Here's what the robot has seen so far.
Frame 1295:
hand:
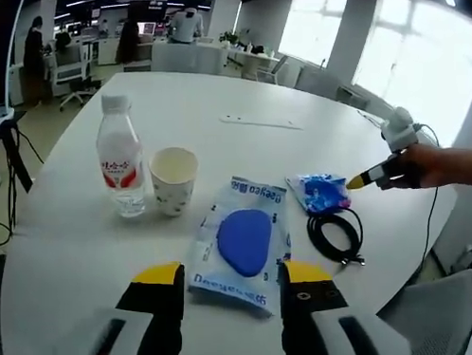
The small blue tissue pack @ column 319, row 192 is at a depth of 37.8 cm.
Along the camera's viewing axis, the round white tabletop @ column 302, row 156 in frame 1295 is 50.7 cm out.
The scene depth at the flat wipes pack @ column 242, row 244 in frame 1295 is 25.8 cm.
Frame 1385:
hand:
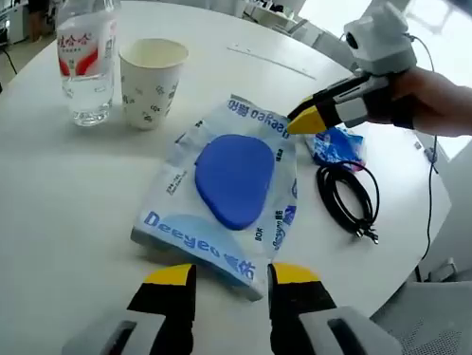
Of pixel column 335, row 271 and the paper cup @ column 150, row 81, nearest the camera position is the paper cup @ column 150, row 81.
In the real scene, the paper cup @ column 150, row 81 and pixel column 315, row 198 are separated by 21.1 cm, point to point.
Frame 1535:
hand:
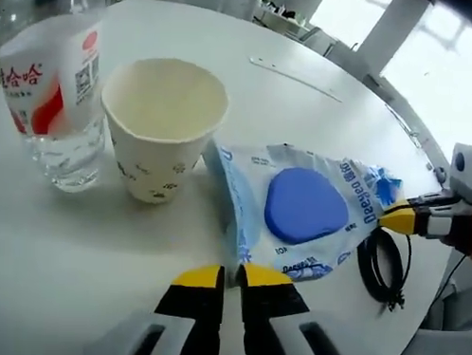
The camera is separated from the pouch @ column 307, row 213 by 17.1 cm.
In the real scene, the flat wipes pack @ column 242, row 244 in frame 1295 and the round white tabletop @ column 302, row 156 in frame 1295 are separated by 33.4 cm, point to point.
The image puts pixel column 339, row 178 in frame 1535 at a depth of 22.8 cm.
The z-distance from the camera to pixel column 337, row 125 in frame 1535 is 35.0 cm.
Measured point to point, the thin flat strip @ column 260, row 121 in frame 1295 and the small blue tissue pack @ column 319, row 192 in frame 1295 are 32.7 cm apart.
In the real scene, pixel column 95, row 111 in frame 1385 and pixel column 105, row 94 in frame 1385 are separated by 2.1 cm, point to point.
